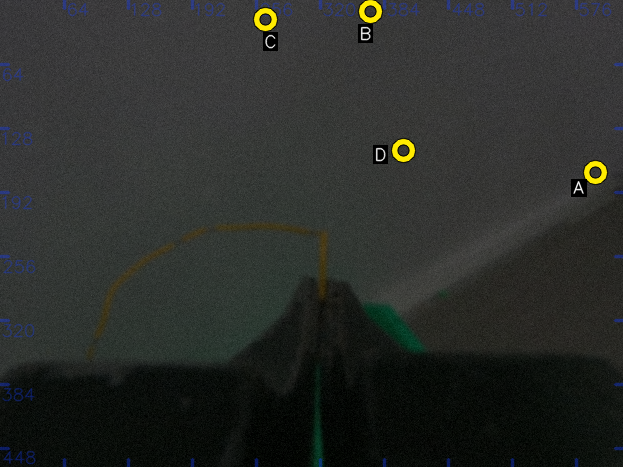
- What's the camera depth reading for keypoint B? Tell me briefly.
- Roughly 232 millimeters.
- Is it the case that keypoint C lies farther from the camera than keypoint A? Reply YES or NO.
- NO
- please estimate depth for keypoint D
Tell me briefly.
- Maybe 329 millimeters.
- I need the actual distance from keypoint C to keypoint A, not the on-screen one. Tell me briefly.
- Best guess: 593 millimeters.
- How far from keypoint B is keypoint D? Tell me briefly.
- Straight line: 118 millimeters.
